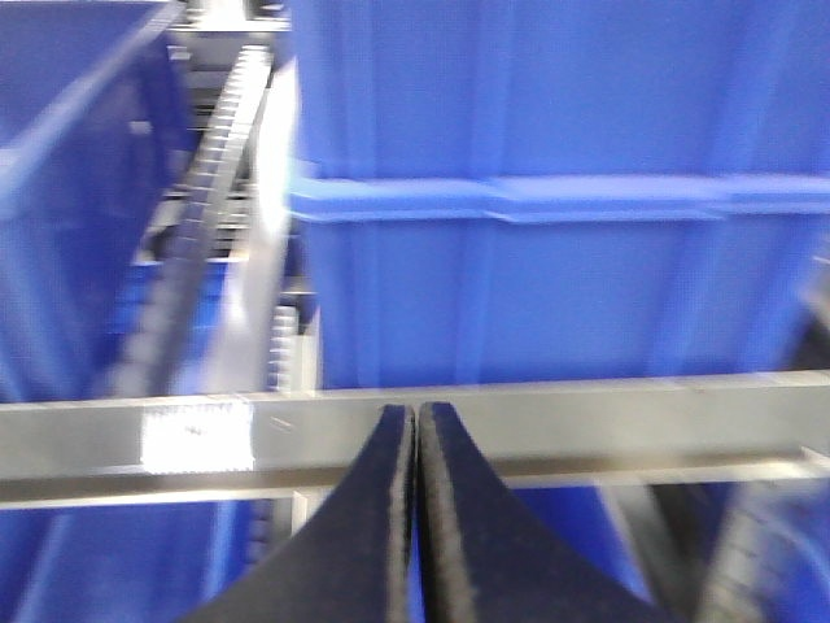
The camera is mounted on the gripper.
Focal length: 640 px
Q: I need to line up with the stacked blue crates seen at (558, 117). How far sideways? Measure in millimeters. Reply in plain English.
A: Centering the tool tip on the stacked blue crates seen at (558, 117) calls for a sideways translation of 84 mm right.
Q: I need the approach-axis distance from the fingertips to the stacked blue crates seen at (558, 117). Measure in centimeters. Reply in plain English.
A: Depth-wise, along the approach, the stacked blue crates seen at (558, 117) lies in front of the fingers by 27.2 cm.
